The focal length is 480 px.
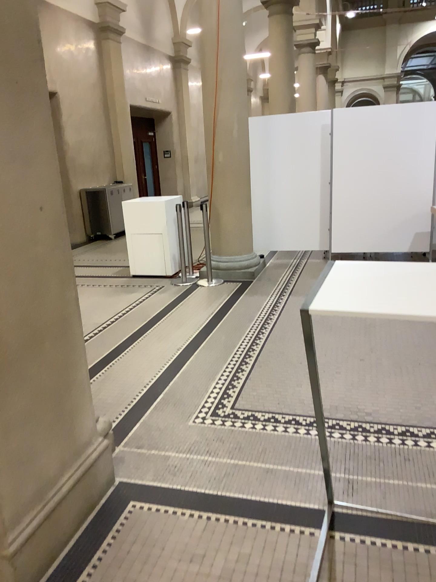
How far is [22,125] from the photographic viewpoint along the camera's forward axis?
173 centimetres

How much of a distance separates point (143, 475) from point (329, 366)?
63.4 inches

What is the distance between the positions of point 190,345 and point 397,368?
1.59m

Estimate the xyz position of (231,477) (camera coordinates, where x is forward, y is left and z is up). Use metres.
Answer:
(2.34, -0.07, -0.93)

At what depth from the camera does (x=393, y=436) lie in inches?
101

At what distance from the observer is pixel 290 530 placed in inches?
78.1

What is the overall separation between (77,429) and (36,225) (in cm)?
91

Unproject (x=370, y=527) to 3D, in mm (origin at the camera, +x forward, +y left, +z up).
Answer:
(1964, -622, -986)

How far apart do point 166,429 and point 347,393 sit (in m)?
1.16

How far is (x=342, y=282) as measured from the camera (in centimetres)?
156

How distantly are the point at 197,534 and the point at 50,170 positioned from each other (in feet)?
5.21

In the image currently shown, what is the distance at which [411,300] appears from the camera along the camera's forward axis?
1374mm

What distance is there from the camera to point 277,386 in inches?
126

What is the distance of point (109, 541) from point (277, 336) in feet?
7.68

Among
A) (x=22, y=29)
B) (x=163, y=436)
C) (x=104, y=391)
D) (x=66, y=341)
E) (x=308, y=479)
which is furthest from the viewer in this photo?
(x=104, y=391)

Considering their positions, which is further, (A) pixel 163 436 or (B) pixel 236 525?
(A) pixel 163 436

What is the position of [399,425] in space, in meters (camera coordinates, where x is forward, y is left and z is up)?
(2.68, -1.01, -0.78)

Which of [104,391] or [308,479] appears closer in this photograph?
[308,479]

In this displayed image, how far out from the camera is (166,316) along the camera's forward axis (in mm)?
4711

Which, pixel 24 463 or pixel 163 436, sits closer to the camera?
pixel 24 463

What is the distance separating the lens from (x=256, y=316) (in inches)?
179

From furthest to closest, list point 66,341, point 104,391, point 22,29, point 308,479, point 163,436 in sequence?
point 104,391 → point 163,436 → point 308,479 → point 66,341 → point 22,29

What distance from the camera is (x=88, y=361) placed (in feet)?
12.2
